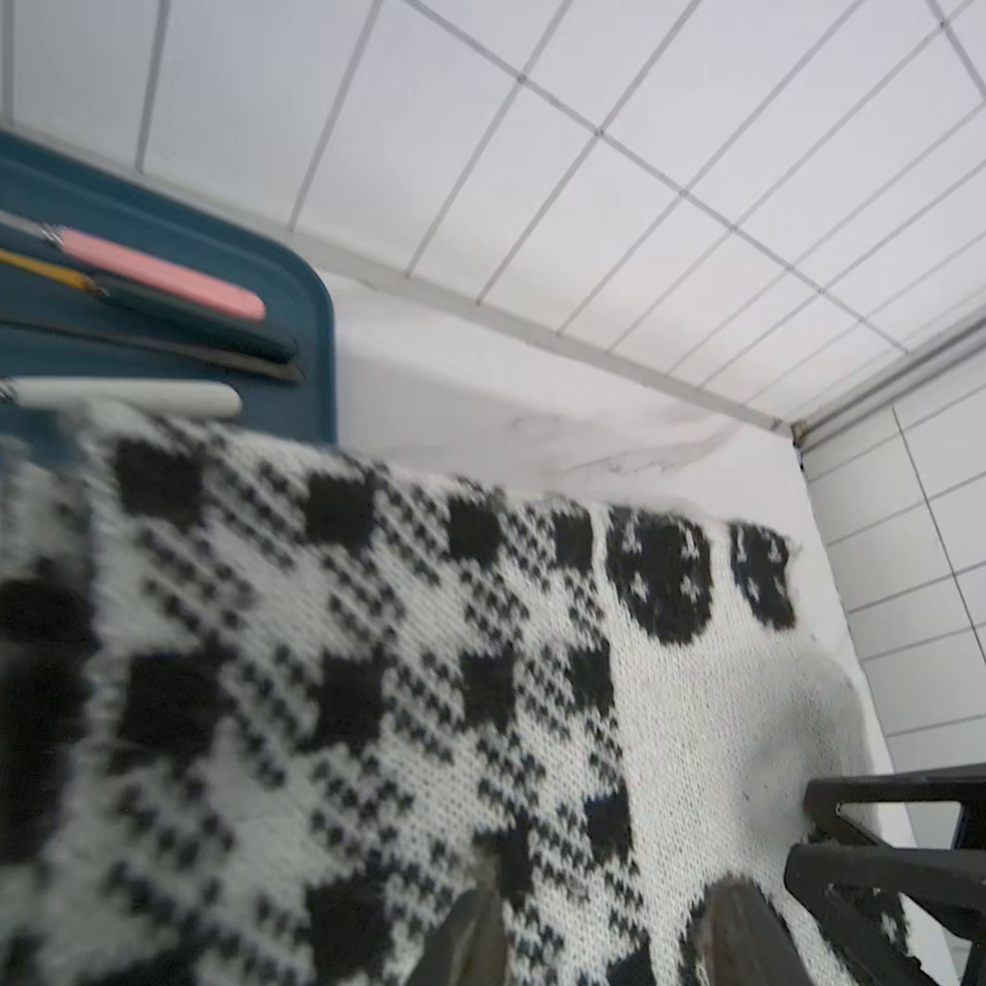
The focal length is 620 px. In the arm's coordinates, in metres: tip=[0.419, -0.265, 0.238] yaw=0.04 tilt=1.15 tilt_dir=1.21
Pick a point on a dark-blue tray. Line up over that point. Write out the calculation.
Dark-blue tray: pixel (288, 318)
Going straight down, the gripper lands at: (373, 916)
Offset right in the picture ≈ -0.035 m
Offset up in the picture ≈ 0.288 m
Picture right, in the arm's axes = (cos(yaw), sin(yaw)) = (cos(0.04), sin(0.04)) = (0.999, 0.040)
Picture up, in the arm's axes = (-sin(yaw), cos(yaw)) = (-0.040, 0.999)
Move = offset right × picture right + offset up × picture up = -0.035 × (0.999, 0.040) + 0.288 × (-0.040, 0.999) = (-0.046, 0.286) m
Goal = tip + move = (0.419, -0.265) + (-0.046, 0.286) = (0.373, 0.021) m
Length of the move = √((-0.046)² + 0.286²) = 0.290 m
Lined up to begin with (within 0.02 m)? 0.290 ≥ 0.02, so no
